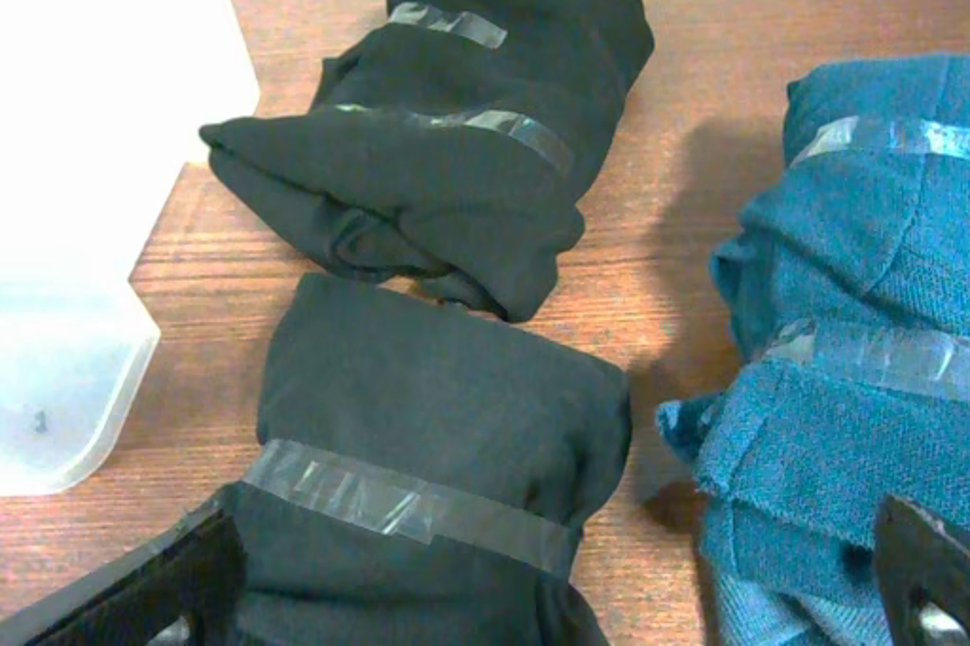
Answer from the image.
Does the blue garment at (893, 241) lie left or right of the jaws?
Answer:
right
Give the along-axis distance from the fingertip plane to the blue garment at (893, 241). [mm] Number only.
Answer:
89
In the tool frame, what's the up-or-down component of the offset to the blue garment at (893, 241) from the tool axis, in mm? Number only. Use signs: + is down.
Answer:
-21
